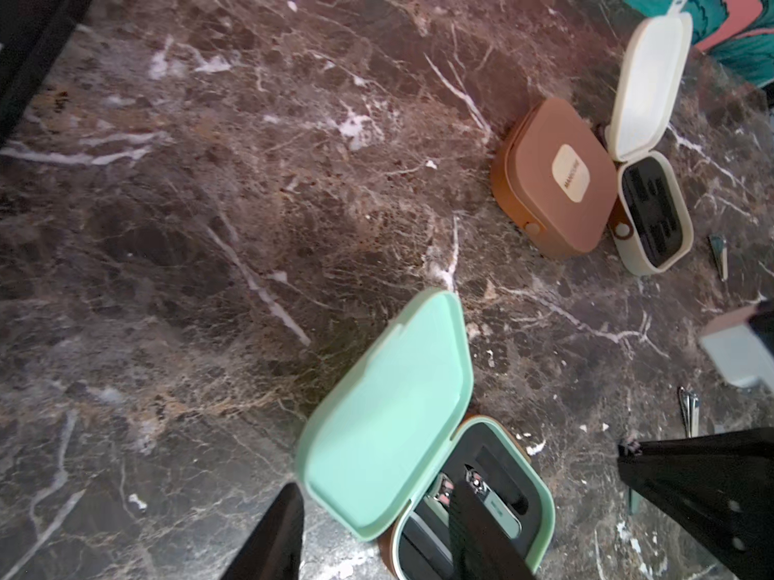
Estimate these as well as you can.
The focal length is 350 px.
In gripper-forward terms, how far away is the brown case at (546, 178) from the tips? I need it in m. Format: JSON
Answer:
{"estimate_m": 0.226}
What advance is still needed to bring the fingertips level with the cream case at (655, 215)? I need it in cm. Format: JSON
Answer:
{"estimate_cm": 30.2}
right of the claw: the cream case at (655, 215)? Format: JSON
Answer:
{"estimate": true}
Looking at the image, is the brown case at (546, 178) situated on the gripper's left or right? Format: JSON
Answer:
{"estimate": "right"}
